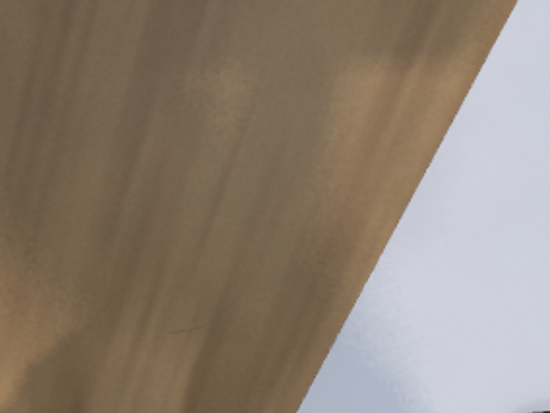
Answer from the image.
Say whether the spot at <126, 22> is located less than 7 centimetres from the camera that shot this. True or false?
False.
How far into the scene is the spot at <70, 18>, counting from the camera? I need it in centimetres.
11.6 centimetres.
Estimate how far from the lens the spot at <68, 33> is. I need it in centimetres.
11.7 centimetres.
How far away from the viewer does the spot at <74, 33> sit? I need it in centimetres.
11.7 centimetres.
